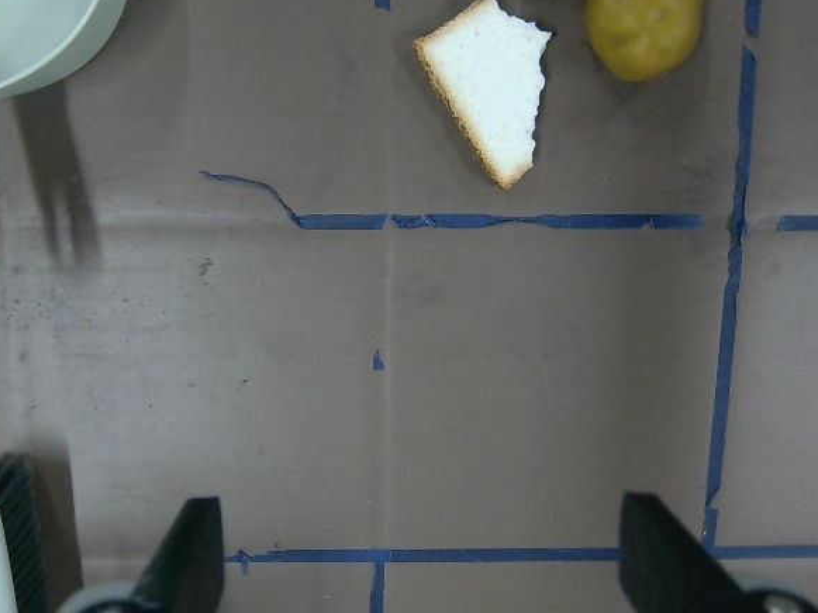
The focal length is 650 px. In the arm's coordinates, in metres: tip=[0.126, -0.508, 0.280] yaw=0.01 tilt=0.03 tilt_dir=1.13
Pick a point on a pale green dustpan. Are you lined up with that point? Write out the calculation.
Pale green dustpan: pixel (16, 10)
Going straight down, the gripper lands at: (383, 325)
Error right in the image ≈ -0.227 m
Error up in the image ≈ 0.208 m
Image right, in the arm's axes = (cos(yaw), sin(yaw)) = (cos(0.01), sin(0.01)) = (1.000, 0.010)
Image up, in the arm's axes = (-sin(yaw), cos(yaw)) = (-0.010, 1.000)
Move = error right × image right + error up × image up = -0.227 × (1.000, 0.010) + 0.208 × (-0.010, 1.000) = (-0.229, 0.206) m
New position = tip + move = (0.126, -0.508) + (-0.229, 0.206) = (-0.103, -0.302) m
Distance to move = √((-0.229)² + 0.206²) = 0.308 m
Lined up (within 0.02 m)? 0.308 ≥ 0.02, so no
